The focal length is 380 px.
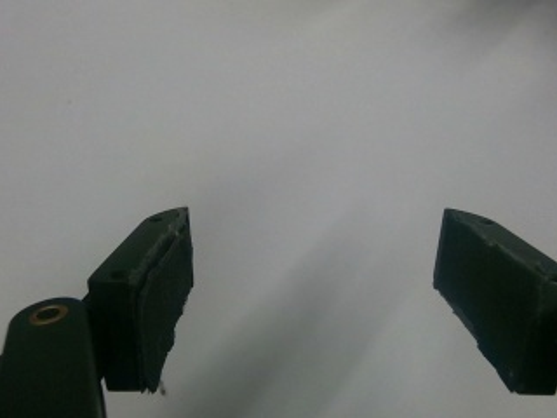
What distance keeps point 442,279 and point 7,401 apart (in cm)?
9.1

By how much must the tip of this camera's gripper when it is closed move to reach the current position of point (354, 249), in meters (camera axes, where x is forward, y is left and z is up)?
(0.072, -0.026, -0.013)

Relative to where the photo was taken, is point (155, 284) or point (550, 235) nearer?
point (155, 284)

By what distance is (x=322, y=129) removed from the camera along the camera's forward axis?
0.222m

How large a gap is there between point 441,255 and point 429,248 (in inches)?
3.88

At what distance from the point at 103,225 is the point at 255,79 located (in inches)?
4.99

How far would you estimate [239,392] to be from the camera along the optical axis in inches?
5.87

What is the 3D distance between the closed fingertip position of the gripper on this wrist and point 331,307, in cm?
6.9

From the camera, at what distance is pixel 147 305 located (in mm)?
72

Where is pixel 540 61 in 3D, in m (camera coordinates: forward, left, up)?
(0.274, -0.193, 0.108)

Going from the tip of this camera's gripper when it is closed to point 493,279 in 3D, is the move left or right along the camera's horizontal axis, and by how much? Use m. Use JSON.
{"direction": "right", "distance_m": 0.035}

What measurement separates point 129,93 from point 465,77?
0.724ft

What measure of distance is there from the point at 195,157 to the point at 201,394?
0.116 meters

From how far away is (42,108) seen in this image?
212 mm

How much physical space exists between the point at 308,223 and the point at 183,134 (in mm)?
87

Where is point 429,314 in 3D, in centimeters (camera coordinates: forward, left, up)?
(17.2, -6.9, -4.8)

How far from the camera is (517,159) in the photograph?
8.84 inches

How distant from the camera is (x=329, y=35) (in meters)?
0.266

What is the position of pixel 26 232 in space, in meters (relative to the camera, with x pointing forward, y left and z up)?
(0.175, 0.117, -0.011)

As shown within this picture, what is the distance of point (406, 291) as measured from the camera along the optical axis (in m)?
0.177

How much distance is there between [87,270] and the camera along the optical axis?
169 millimetres

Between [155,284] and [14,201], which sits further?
[14,201]

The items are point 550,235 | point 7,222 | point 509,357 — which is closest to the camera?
point 509,357

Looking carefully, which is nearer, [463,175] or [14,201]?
[14,201]

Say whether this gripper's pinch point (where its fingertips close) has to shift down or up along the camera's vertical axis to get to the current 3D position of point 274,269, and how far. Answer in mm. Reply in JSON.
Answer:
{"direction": "down", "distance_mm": 20}

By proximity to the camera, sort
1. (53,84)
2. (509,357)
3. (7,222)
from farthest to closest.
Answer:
(53,84), (7,222), (509,357)

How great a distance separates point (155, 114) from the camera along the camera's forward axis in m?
0.217
